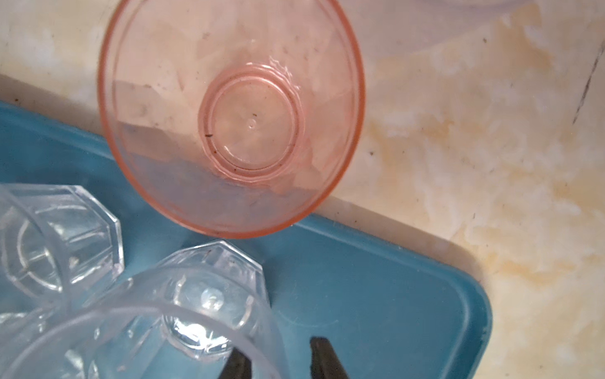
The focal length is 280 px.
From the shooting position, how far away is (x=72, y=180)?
0.141 meters

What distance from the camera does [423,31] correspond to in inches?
6.43

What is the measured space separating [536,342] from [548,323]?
1.4 cm

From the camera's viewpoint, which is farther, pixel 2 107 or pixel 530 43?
pixel 530 43

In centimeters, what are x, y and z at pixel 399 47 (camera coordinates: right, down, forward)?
(5.2, -7.2, 16.2)

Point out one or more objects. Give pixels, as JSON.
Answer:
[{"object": "clear faceted glass", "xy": [208, 305]}]

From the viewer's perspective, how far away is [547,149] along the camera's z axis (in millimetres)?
180

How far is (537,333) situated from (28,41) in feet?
1.114

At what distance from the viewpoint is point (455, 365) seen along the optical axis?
0.182 metres

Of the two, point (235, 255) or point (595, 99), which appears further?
point (595, 99)

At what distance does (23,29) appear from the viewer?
136 mm

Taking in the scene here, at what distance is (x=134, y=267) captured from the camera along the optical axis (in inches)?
5.95

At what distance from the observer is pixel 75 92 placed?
0.466ft

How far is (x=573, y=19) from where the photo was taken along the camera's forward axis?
0.174 meters

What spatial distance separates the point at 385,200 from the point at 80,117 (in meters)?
0.176

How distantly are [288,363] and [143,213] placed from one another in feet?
0.396

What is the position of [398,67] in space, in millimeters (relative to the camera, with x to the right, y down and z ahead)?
(52, -62, 164)
